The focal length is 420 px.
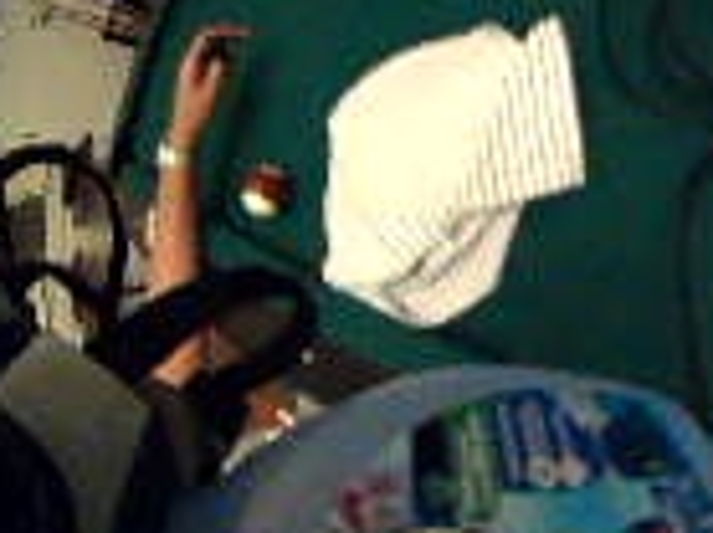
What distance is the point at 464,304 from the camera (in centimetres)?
38.5

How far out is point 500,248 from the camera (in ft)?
1.176

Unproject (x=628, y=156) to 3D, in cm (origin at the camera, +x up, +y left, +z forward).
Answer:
(9.4, -21.6, 28.6)

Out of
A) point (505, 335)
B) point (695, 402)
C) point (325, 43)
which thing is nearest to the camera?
point (695, 402)

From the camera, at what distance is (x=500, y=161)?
33.9 centimetres

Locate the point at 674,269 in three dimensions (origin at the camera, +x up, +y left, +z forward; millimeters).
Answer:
(-4, -249, 267)

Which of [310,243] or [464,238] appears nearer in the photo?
[464,238]

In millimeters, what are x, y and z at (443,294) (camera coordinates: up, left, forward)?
(-26, -82, 397)

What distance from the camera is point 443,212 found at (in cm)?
37.6

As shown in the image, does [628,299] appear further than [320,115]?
No

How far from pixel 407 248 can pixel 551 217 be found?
136mm

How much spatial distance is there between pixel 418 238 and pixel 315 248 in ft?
0.512

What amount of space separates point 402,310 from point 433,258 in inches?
2.56

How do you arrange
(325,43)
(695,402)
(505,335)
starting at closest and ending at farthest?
(695,402) < (505,335) < (325,43)

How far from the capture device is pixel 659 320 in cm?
27.8

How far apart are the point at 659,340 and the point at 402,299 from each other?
247 millimetres

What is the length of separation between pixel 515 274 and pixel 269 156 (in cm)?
37.6

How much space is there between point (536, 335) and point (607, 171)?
16.1 centimetres

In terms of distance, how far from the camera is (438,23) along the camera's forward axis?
39.9 cm

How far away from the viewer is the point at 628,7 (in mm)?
274

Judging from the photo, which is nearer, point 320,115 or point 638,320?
point 638,320

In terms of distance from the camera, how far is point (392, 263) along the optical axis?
40.8cm

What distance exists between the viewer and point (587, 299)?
0.317m
